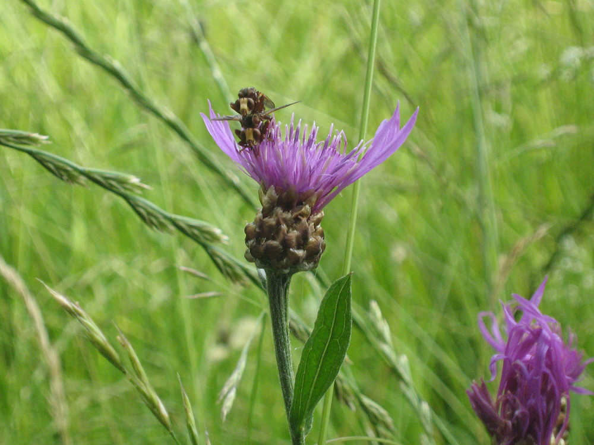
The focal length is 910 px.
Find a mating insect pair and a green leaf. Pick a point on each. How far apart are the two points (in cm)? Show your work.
Mating insect pair: at (252, 116), depth ~ 17.4 cm
Green leaf: at (322, 354), depth ~ 16.3 cm
Difference across the image ~ 4.6 cm
Depth difference = 17.4 - 16.3 = 1.1 cm
Total distance = sqrt(difference across the image**2 + depth difference**2) = sqrt(4.6**2 + 1.1**2) = 4.7 cm
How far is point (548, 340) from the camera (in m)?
0.178
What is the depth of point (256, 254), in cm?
17.0
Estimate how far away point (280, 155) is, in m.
0.175
